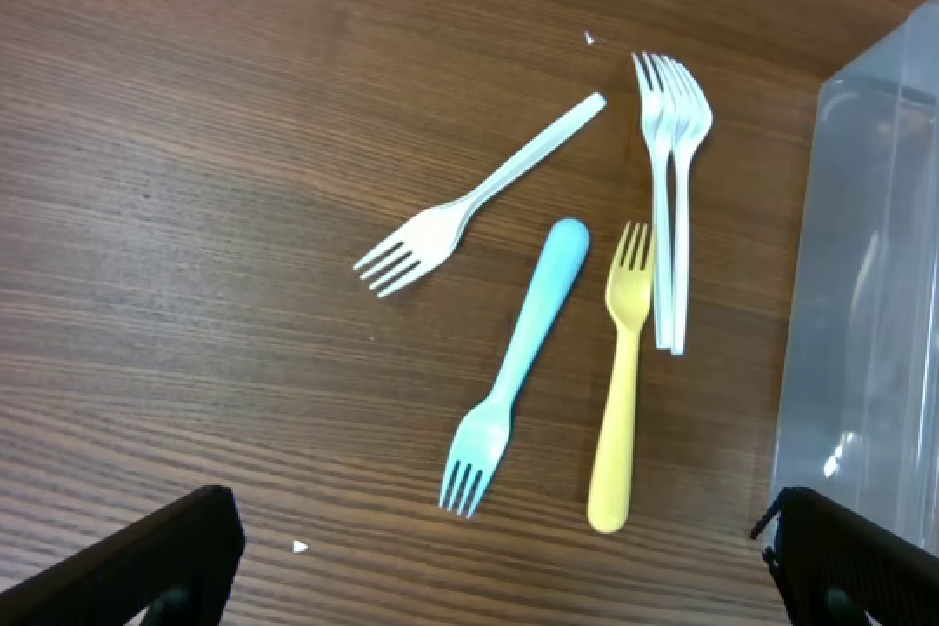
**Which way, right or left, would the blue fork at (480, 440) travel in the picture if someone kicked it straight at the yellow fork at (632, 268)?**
right

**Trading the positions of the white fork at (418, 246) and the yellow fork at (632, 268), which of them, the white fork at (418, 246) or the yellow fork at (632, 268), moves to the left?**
the yellow fork

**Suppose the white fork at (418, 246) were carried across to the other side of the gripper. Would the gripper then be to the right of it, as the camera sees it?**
no

